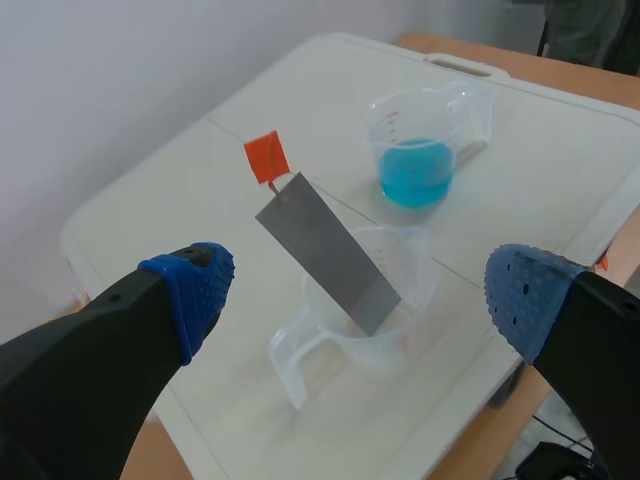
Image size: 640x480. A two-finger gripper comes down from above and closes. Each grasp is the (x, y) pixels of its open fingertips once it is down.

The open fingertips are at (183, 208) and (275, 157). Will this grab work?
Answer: No

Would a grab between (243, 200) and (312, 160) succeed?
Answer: Yes

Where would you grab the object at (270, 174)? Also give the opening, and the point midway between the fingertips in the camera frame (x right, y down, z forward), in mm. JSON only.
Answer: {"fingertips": [[229, 205], [324, 154]], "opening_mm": 67, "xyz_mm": [-28, -42, 243]}

